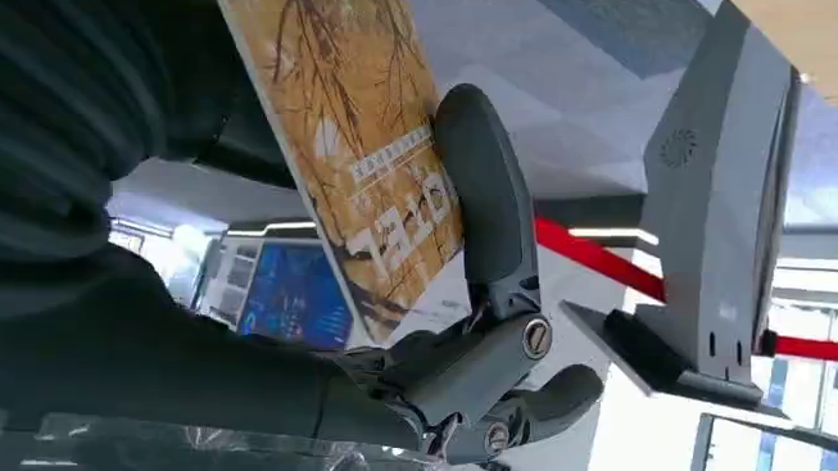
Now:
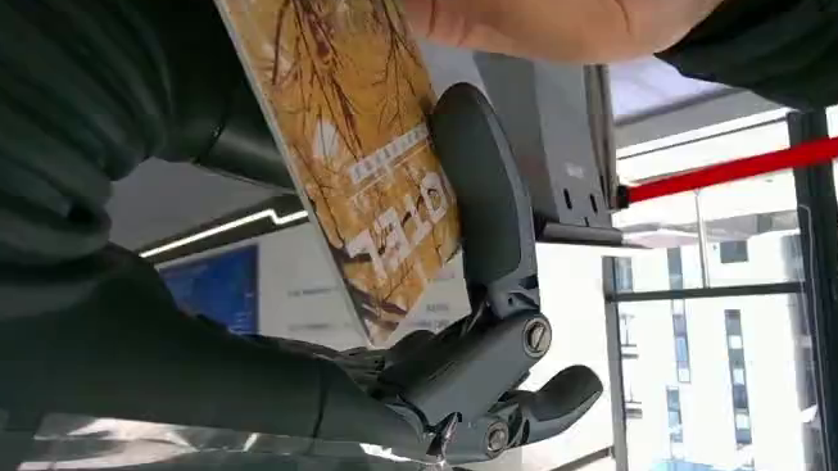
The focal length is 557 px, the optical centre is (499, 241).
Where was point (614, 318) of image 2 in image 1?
[706, 431]
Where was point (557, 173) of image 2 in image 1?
[708, 313]
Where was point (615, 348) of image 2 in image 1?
[699, 464]
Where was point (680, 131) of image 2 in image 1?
out of view
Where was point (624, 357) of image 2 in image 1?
out of view
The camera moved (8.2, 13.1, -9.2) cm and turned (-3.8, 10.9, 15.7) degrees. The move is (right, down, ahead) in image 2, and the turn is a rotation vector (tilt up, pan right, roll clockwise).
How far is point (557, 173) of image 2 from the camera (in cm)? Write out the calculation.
Same point in image 1: (708, 313)
Lens distortion: small
With the camera's turn undone = (708, 313) rotated by (3.8, -10.9, -15.7) degrees = (601, 231)
Parallax in y = 231 − 173 = 58 px
Pixels from centre = 231 − 241 = -10 px
Depth = (focal length × move down − pixels from centre × move ahead) / parallax = (557 × 13.1 − (-10) × (-9.2)) / 58 = (7296.7 − 92) / 58 = 7204.7 / 58 = 124.2 cm
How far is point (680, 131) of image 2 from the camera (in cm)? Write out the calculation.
Same point in image 1: out of view, so can't triangulate
Estimated depth ≈ 343.2 cm
